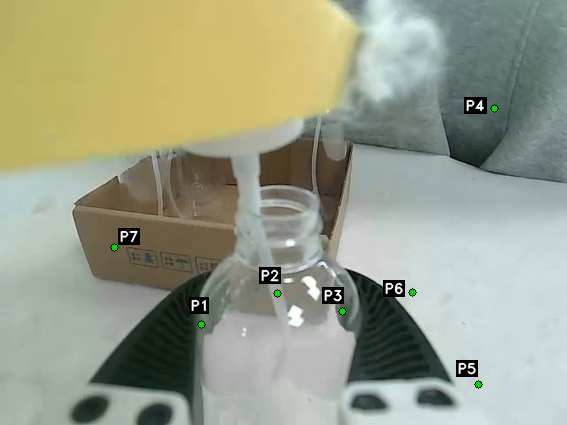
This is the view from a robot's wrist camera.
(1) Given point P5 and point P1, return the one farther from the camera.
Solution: Point P5
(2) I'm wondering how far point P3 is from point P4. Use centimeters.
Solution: 39.5 centimeters
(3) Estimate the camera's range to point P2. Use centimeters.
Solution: 10.7 centimeters
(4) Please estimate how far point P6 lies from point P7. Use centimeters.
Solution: 20.0 centimeters
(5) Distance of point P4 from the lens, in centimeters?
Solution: 42.2 centimeters
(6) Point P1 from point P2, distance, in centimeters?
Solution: 2.2 centimeters
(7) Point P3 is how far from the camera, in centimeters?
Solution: 10.9 centimeters
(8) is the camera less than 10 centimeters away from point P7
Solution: No
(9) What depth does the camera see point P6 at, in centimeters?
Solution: 27.7 centimeters
